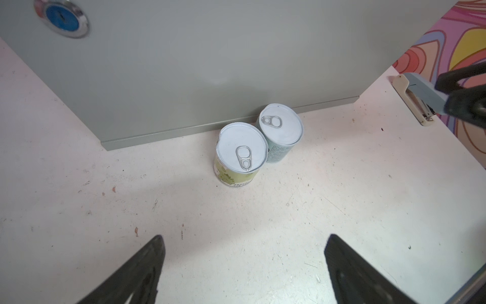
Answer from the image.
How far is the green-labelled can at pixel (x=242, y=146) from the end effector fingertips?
around 15.3 centimetres
